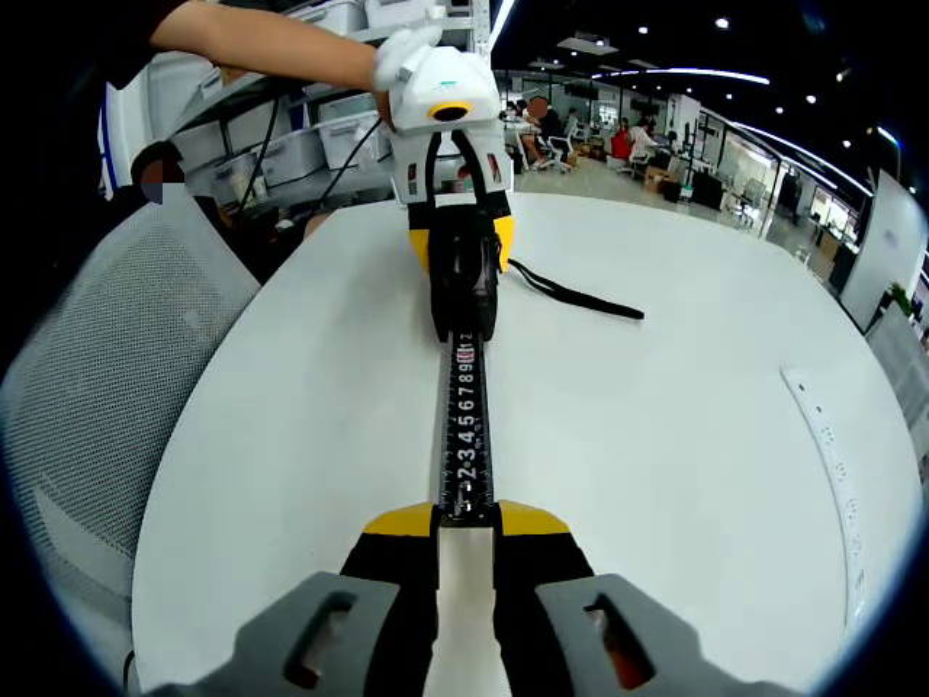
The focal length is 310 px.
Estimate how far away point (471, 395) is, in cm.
16.9
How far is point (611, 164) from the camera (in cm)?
383.8
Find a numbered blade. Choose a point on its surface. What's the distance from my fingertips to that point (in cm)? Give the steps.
Where the fingertips would meet: pixel (478, 498), depth ≈ 12.5 cm
Numbered blade: pixel (466, 487), depth ≈ 12.3 cm
Forward = object depth - fingertip depth = 12.3 - 12.5 = -0.2 cm
Right of the fingertips ≈ -0.5 cm
Down from the fingertips ≈ -0.7 cm
Total distance = sqrt(forward^2 + right^2 + down^2) = sqrt((-0.2)^2 + (-0.5)^2 + (-0.7)^2) = 0.9 cm
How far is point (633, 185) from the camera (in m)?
3.48
